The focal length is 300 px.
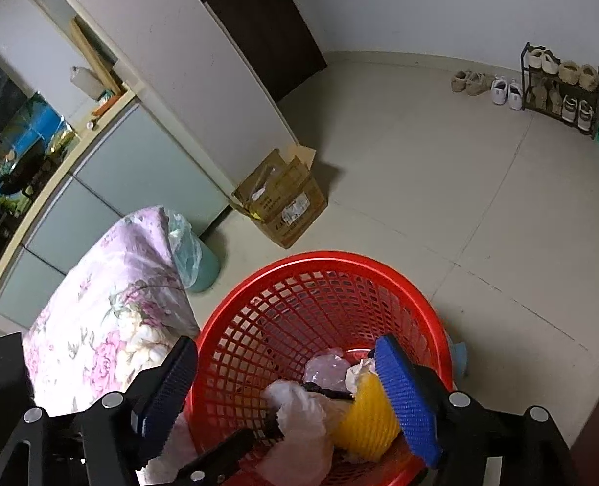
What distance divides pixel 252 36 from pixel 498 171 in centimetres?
169.7

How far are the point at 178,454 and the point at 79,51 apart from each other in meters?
1.796

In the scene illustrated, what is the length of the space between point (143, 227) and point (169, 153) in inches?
32.24

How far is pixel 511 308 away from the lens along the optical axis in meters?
0.697

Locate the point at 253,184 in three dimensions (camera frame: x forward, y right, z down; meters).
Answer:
(1.125, -0.174, -0.226)

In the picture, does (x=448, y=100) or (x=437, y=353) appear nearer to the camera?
(x=437, y=353)

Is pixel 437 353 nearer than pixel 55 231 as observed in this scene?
Yes

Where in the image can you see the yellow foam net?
[367, 422]

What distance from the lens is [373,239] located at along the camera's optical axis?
103.8 cm

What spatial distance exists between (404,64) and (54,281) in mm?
2289

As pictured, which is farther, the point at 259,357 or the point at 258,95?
the point at 258,95

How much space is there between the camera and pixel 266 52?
1785mm

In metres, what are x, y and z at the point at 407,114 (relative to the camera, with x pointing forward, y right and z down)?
(1.341, 0.539, -0.649)

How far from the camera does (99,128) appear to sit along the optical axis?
35.09 inches

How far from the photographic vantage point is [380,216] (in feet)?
3.538

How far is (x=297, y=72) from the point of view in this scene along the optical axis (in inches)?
78.48

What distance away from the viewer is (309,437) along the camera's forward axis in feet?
0.635

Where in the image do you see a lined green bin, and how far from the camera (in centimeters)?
(195, 256), 115.9 centimeters

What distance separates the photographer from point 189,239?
1.132 meters
